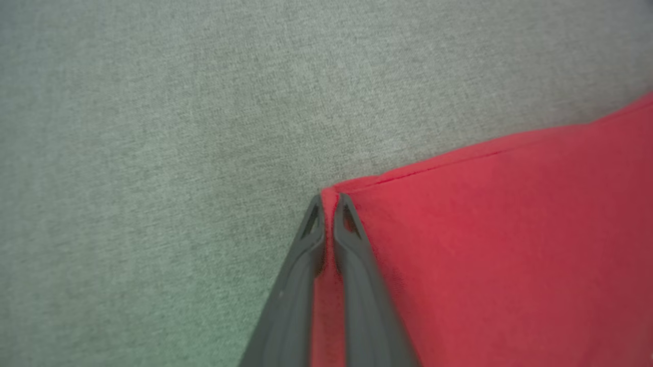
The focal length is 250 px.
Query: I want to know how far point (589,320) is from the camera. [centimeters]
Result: 9.4 cm
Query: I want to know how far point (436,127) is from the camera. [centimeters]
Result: 10.8 cm
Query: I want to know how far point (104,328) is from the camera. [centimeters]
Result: 9.0 cm
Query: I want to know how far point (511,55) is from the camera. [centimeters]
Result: 11.8 cm
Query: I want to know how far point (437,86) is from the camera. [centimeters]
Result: 11.2 cm
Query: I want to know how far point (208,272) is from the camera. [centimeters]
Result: 9.4 cm
